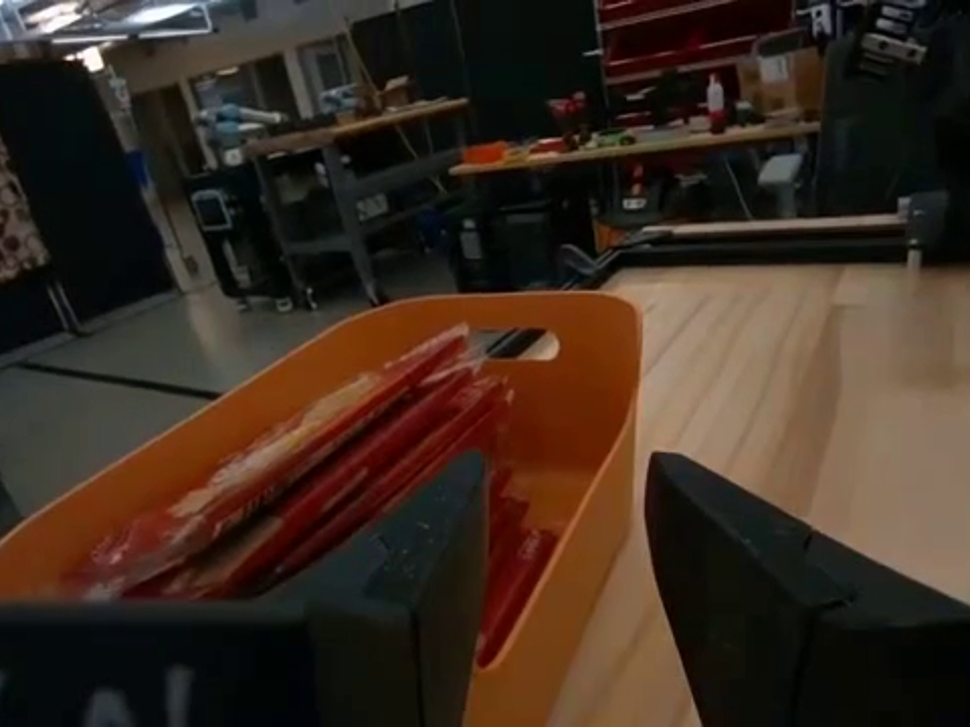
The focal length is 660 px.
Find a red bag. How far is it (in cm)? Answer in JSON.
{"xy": [178, 528], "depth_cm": 21.7}
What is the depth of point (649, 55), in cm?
301.5
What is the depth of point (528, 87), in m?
3.306
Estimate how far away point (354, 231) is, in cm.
304.9
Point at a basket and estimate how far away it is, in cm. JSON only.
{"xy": [568, 445], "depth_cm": 40.9}
